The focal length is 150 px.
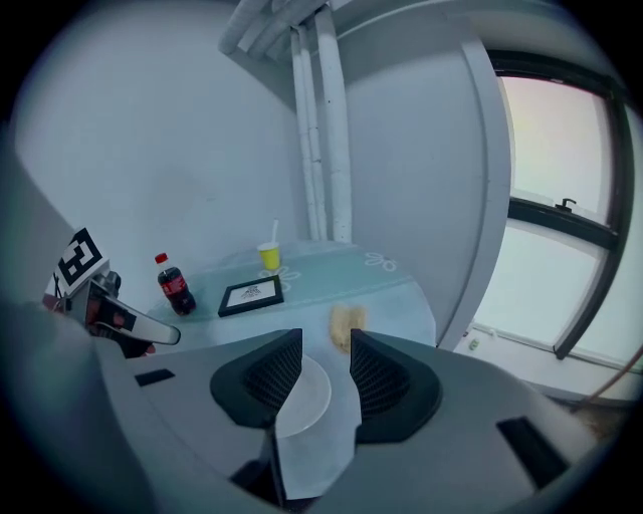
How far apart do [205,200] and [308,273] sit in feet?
2.21

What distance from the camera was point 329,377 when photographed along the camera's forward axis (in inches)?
6.86

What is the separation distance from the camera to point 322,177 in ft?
2.15

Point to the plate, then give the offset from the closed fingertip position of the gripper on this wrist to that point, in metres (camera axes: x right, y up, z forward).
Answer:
[306, 397], offset (-0.012, -0.118, 0.040)

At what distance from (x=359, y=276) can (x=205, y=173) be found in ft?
2.81

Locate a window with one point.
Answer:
[563, 212]

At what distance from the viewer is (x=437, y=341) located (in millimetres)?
719

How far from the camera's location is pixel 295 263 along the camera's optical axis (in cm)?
51.5

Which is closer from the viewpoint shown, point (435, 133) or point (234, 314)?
point (234, 314)

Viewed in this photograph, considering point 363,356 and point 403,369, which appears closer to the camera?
point 403,369

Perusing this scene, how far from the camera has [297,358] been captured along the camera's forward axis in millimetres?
96

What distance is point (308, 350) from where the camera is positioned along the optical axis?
0.22 m

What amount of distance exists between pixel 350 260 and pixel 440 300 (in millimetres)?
568

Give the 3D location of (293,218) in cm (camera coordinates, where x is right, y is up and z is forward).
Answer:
(-20.2, 27.6, 104.4)

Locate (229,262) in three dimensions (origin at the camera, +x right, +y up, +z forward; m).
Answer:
(-0.391, -0.022, 0.582)

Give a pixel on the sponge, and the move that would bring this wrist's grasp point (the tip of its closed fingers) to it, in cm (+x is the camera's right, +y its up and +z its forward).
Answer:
[349,324], offset (4.9, -5.4, 12.1)

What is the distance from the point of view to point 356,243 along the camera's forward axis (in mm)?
858

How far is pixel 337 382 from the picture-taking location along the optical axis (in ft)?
0.55

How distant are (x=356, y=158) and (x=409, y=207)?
1.180 ft

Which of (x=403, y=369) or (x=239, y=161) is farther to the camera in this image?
(x=239, y=161)
